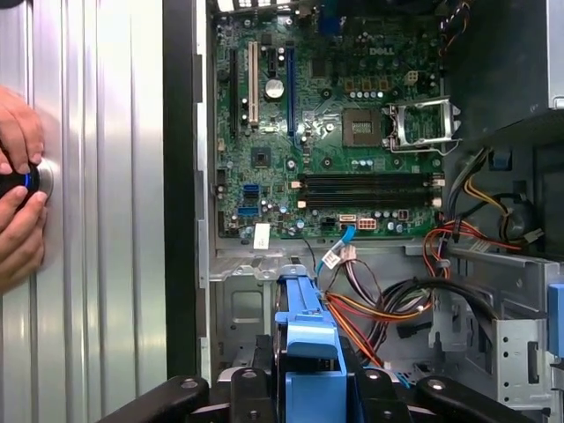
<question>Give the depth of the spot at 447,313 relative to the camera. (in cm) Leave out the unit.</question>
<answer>33.4</answer>
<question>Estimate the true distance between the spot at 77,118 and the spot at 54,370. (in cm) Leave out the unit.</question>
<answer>28.8</answer>
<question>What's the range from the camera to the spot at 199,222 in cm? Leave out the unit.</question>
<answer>22.6</answer>
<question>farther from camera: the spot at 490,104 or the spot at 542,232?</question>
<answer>spot at 542,232</answer>
